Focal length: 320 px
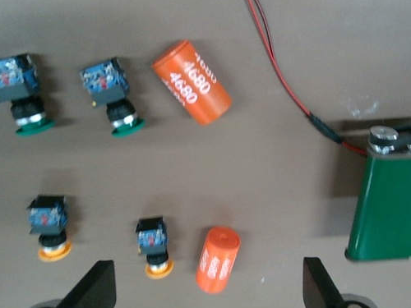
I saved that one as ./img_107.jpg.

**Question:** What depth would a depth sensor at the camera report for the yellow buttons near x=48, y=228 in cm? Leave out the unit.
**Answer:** 40.4

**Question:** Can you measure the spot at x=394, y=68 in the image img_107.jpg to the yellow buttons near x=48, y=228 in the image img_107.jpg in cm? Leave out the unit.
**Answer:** 45.4

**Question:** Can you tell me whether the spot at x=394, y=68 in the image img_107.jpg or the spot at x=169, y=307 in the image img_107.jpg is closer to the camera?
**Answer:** spot at x=394, y=68 in the image img_107.jpg

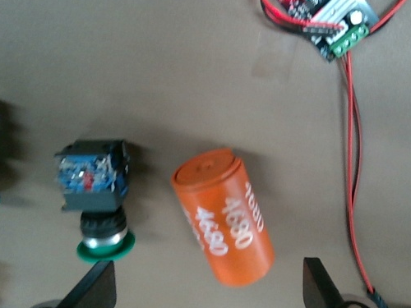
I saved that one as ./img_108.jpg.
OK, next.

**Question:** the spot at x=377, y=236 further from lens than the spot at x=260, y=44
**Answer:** yes

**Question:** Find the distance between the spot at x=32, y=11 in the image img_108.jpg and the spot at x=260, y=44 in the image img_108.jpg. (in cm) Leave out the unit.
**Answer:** 13.4

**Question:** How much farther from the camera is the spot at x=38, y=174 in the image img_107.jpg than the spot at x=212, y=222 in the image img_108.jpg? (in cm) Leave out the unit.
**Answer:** 21.1

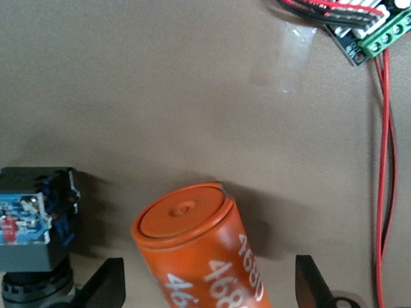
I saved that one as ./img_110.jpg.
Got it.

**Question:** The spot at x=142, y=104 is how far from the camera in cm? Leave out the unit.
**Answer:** 14.6

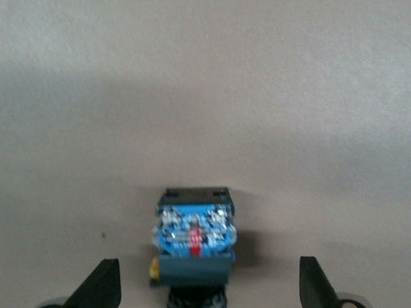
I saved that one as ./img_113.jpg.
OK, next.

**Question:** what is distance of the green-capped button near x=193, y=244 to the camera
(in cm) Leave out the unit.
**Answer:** 14.3

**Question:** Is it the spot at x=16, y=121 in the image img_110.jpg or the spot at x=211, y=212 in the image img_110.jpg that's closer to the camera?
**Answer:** spot at x=211, y=212 in the image img_110.jpg

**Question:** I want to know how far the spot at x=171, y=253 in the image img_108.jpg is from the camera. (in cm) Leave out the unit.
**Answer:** 25.4

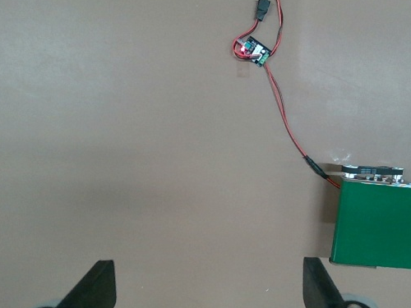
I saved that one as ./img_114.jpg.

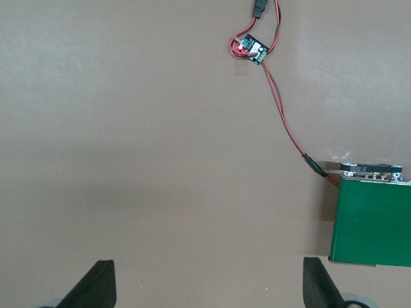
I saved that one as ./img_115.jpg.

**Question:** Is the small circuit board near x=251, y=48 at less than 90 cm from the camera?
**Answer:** yes

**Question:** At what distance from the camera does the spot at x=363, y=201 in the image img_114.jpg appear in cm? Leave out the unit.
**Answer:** 53.3

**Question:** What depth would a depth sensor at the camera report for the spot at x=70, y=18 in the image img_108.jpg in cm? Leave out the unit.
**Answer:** 19.0

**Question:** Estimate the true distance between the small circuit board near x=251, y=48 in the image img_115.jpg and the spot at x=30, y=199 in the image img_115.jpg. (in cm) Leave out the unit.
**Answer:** 50.7

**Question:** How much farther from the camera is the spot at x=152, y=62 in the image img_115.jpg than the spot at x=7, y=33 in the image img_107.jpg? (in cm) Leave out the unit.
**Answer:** 26.1

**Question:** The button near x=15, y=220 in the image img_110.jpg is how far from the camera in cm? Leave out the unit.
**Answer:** 14.0

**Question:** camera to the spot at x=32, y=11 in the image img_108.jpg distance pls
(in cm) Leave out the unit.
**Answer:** 19.0

